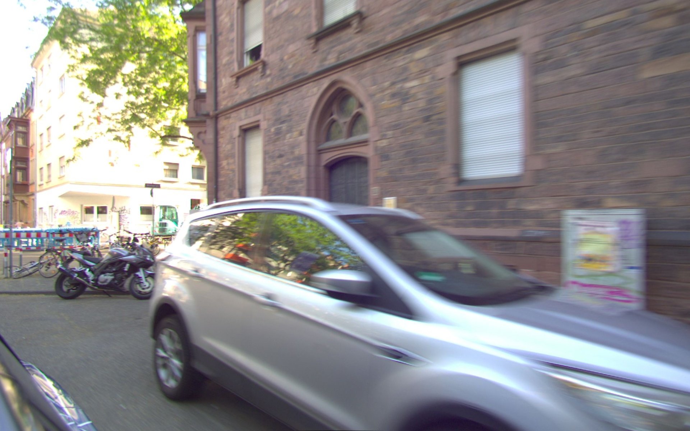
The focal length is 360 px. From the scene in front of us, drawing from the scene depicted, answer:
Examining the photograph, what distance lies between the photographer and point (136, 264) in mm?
7313

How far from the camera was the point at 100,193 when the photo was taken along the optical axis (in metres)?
23.9

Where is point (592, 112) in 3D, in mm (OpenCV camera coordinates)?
(3356, -1317, 4757)

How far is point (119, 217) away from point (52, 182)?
6.26 meters

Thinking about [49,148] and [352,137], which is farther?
[49,148]

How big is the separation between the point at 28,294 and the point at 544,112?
10423mm

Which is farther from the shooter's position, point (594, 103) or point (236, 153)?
point (236, 153)

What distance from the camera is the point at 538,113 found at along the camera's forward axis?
5224mm

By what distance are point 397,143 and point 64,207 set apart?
89.7 ft

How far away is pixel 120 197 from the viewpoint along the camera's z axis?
25148mm

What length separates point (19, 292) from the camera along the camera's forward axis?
7698 millimetres

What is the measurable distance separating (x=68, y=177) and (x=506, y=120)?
87.6 feet

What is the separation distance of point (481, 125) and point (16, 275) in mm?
12374

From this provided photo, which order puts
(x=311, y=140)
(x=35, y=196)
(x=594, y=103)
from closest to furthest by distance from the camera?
(x=594, y=103) → (x=311, y=140) → (x=35, y=196)

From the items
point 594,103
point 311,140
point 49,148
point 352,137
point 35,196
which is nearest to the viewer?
point 594,103

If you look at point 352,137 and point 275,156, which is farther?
point 275,156

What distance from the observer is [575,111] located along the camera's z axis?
16.0ft

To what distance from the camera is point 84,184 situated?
76.5 feet

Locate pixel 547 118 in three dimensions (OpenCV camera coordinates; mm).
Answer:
(2954, -1327, 5103)

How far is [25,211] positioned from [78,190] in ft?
55.2

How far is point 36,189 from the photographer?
30.4 m

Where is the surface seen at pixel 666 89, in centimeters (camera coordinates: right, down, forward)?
(389, -145, 427)

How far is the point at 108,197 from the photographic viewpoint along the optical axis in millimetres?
25095
